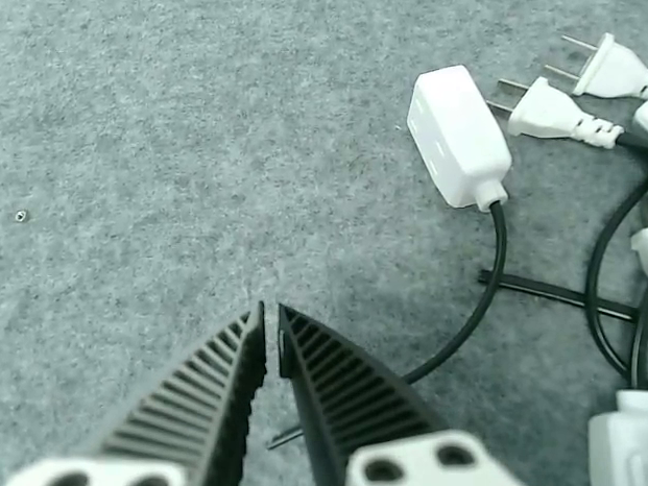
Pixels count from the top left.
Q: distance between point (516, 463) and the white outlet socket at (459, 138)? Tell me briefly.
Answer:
Around 10.6 centimeters.
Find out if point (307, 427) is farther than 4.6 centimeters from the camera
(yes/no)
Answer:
Yes.
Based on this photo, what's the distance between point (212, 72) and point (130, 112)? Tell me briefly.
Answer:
Close to 3.7 centimeters.
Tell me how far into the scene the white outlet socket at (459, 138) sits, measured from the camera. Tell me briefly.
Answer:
The depth is 15.8 centimeters.
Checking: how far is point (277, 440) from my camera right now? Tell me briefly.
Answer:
That's 15.7 centimeters.
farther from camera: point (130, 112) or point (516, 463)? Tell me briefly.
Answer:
The farther one is point (130, 112).
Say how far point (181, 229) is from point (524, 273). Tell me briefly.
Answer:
~12.7 centimeters
